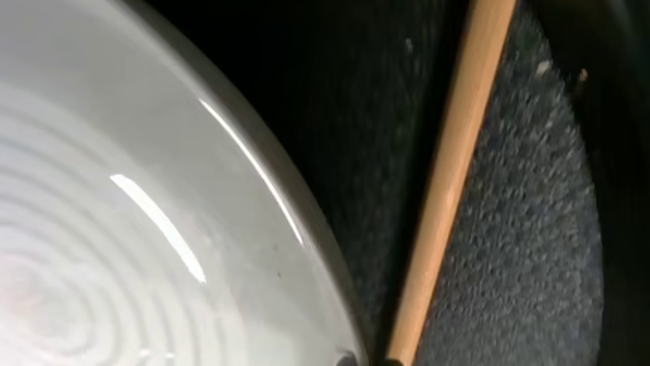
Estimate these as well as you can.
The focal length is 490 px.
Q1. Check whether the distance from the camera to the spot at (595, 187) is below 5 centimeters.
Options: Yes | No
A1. No

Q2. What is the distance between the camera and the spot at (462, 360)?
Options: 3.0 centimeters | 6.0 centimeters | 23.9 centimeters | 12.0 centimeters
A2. 12.0 centimeters

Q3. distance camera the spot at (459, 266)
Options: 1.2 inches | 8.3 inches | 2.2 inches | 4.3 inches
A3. 4.3 inches

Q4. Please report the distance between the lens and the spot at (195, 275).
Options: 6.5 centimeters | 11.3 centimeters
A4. 11.3 centimeters

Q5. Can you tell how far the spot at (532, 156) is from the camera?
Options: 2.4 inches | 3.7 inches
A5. 3.7 inches

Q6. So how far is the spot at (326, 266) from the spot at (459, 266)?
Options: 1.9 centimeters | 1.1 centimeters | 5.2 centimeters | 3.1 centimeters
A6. 3.1 centimeters

